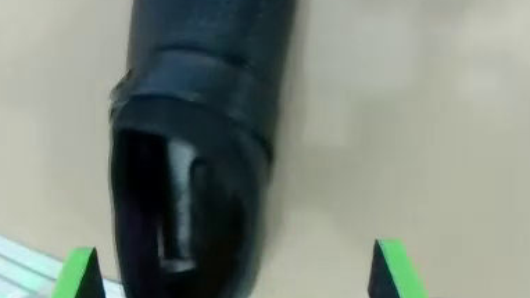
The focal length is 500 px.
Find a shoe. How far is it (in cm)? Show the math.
Pixel: (215, 0)
Edge pixels: (128, 65), (279, 87)
Span in the image = √((279 − 128)² + (87 − 65)²) = 153 px
Real span ≈ 6.9 cm
Depth = focal length × real span / span in the image = 500 × 6.9 / 153 = 22.5 cm
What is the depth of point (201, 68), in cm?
20.5
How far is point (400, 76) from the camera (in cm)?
25.8
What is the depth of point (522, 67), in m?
0.239
